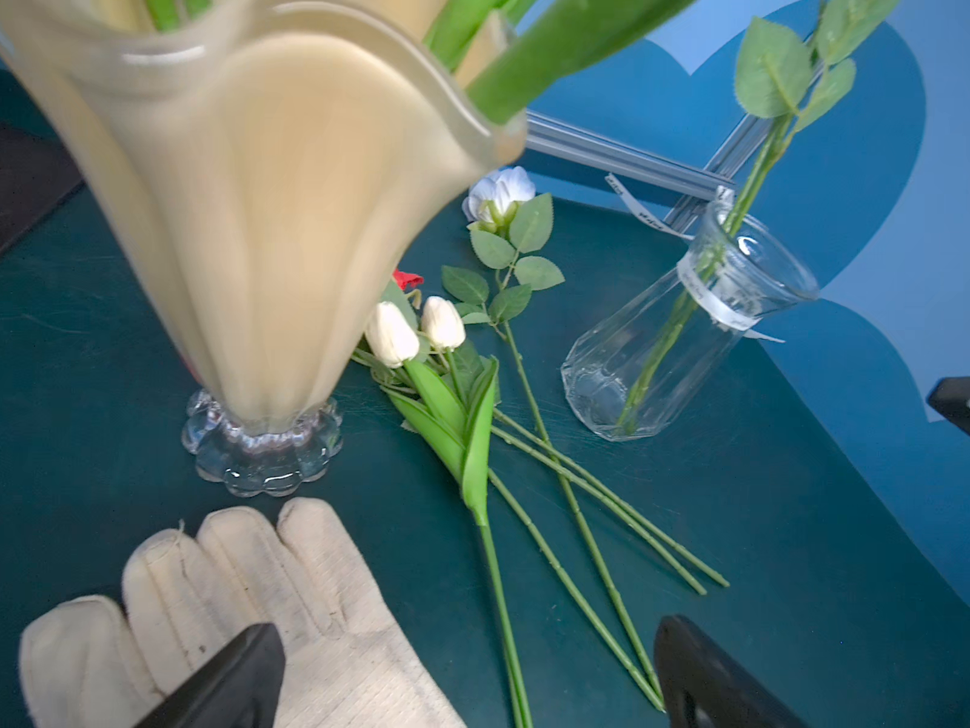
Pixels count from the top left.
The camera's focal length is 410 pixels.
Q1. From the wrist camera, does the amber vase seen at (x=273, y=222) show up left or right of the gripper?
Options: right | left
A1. left

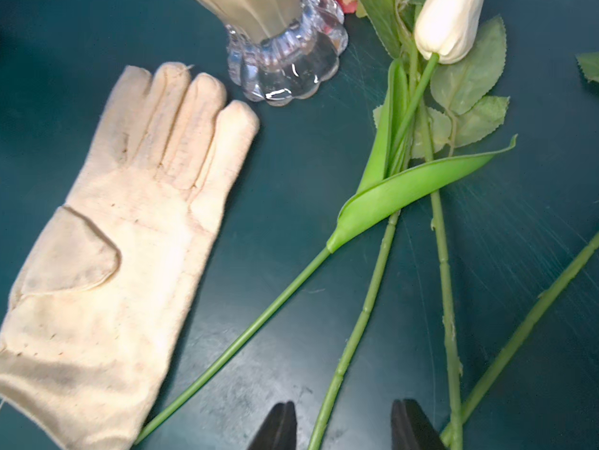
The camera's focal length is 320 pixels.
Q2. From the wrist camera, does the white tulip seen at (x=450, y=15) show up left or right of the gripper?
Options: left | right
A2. right

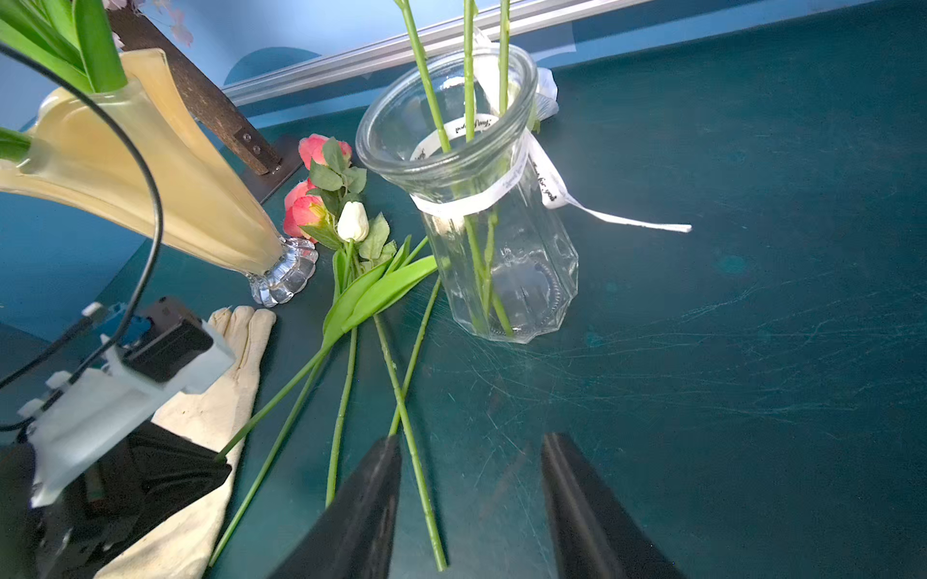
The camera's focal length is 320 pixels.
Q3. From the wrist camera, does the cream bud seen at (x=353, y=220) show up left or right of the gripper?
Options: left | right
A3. left

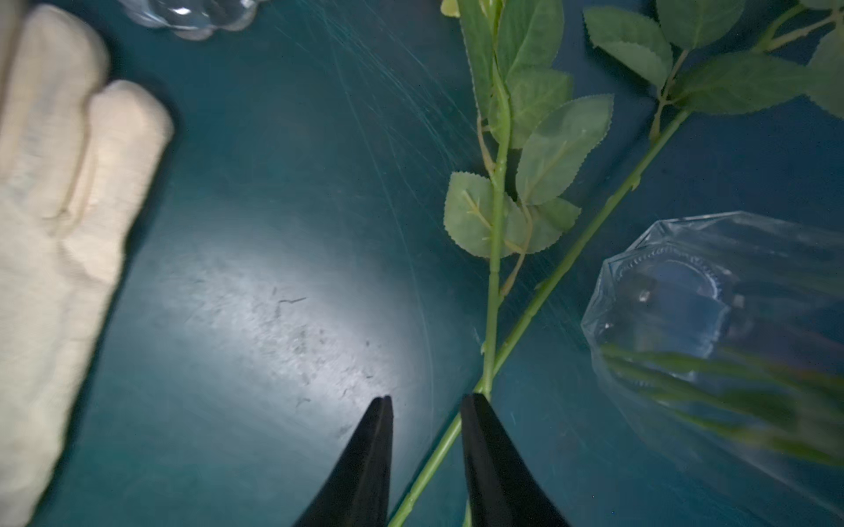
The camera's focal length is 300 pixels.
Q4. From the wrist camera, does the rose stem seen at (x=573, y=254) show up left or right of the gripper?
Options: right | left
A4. right

